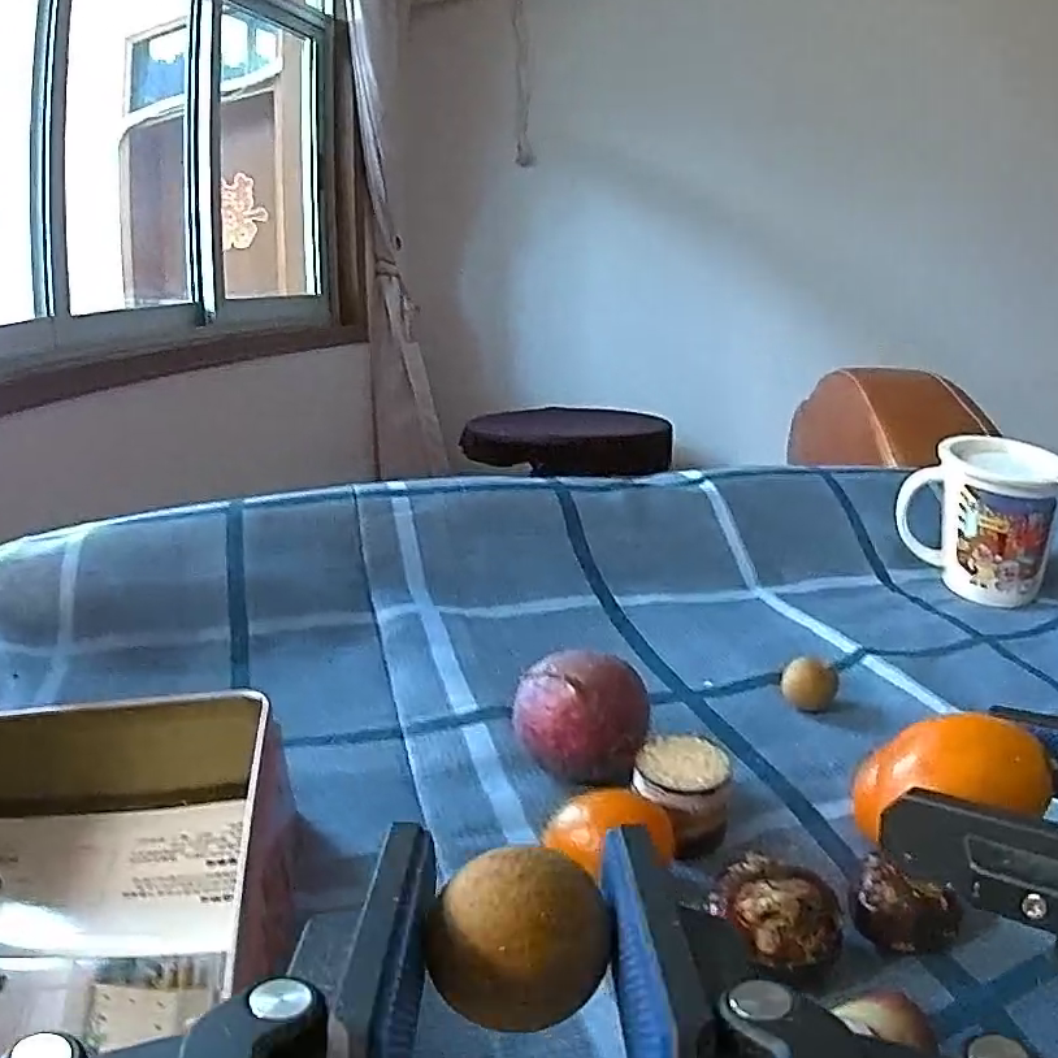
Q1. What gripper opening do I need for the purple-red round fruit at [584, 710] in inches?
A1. 2.0 inches

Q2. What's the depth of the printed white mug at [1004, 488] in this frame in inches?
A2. 16.8 inches

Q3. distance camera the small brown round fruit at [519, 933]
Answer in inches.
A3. 3.8 inches

